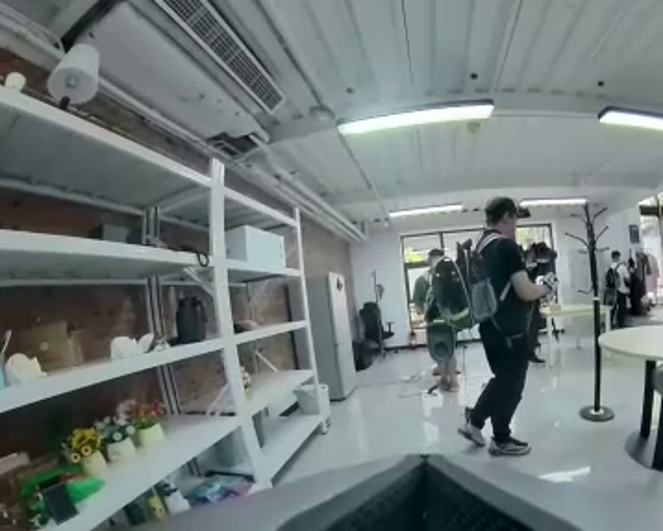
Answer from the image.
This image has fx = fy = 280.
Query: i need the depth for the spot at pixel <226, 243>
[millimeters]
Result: 1947 mm
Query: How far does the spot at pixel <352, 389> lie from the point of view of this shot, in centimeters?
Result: 328.2 cm
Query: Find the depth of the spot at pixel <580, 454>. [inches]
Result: 38.1 in
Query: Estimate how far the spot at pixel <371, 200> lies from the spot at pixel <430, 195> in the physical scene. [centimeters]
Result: 89.7 cm
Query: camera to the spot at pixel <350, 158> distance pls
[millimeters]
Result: 3457 mm
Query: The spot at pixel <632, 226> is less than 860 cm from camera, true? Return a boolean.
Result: true
